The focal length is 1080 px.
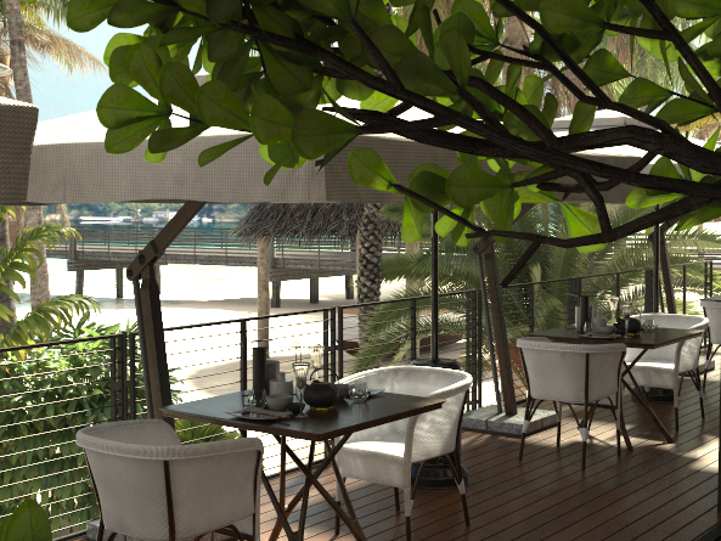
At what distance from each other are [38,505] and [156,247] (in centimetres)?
516

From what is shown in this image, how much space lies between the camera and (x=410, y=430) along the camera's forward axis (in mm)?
5123

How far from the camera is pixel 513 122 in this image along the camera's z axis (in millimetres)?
436

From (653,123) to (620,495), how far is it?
607cm

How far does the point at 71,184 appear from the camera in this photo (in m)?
3.88

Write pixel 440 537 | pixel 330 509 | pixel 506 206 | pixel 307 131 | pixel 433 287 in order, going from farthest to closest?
1. pixel 433 287
2. pixel 330 509
3. pixel 440 537
4. pixel 506 206
5. pixel 307 131

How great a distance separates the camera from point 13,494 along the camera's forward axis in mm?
10686

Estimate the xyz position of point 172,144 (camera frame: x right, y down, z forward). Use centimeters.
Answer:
(-7, -5, 40)

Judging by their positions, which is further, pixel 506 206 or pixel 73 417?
pixel 73 417

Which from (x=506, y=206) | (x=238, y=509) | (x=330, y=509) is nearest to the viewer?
(x=506, y=206)

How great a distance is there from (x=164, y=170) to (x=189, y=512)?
1306 mm

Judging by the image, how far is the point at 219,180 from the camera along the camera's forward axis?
135 inches

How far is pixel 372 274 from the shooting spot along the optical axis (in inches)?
578

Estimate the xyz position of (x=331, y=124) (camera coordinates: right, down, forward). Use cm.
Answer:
(-1, -5, 37)

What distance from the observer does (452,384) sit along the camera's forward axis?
5.29 meters

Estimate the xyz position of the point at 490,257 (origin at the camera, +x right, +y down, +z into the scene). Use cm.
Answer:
(97, -10, 807)

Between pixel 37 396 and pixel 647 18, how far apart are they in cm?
1104

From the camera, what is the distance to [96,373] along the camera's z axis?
11.1 metres

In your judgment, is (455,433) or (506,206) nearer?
(506,206)

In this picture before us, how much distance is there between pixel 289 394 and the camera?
16.1ft

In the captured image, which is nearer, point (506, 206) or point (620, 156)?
point (506, 206)

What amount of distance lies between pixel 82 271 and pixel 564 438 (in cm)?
4148

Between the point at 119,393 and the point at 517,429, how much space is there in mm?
3224
